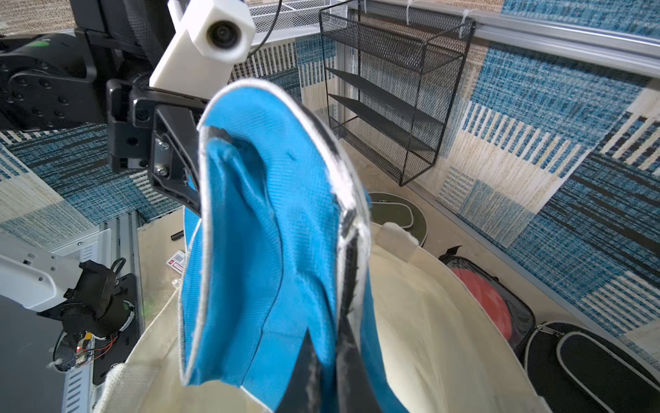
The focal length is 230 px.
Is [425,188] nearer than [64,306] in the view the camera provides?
No

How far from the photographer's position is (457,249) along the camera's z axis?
20.99 inches

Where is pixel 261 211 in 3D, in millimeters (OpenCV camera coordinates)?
(-29, 3, 104)

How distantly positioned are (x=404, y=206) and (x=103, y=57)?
0.584m

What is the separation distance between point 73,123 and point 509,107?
2.047 feet

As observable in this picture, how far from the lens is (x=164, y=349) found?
0.210m

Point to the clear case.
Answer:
[482, 297]

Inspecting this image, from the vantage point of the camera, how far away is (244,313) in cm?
12.3

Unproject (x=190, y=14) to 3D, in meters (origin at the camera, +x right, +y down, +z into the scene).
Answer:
(-0.091, -0.118, 0.155)

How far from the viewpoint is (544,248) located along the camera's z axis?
1.591 feet

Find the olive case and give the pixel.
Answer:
(393, 215)

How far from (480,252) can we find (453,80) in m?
0.361

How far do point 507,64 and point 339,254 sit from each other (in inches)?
20.72

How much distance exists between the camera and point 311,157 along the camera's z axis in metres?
0.084

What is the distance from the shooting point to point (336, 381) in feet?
0.227

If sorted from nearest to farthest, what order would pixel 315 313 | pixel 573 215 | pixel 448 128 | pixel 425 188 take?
pixel 315 313, pixel 573 215, pixel 448 128, pixel 425 188

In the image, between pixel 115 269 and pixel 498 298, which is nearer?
pixel 498 298

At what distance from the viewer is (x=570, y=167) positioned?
15.77 inches

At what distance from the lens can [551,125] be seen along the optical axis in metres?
0.398
